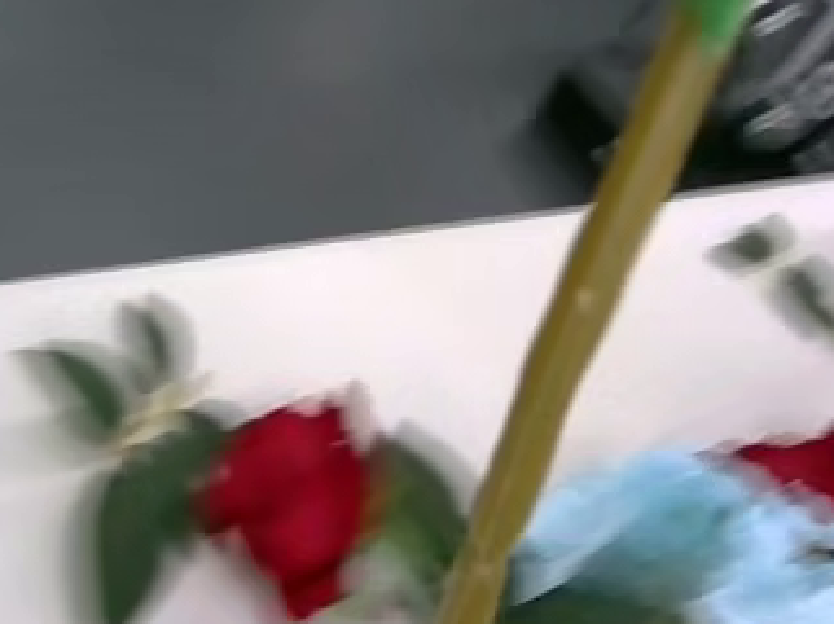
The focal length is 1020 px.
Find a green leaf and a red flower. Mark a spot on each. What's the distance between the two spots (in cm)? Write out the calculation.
Green leaf: at (563, 620), depth ≈ 42.6 cm
Red flower: at (301, 498), depth ≈ 39.2 cm
Offset across the image ≈ 12.6 cm
Depth offset = 42.6 - 39.2 = 3.4 cm
Distance = √(offset across the image² + depth offset²) = √(12.6² + 3.4²) = 13.1 cm
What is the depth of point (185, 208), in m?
1.891
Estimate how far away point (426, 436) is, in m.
0.536
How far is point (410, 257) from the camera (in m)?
0.650
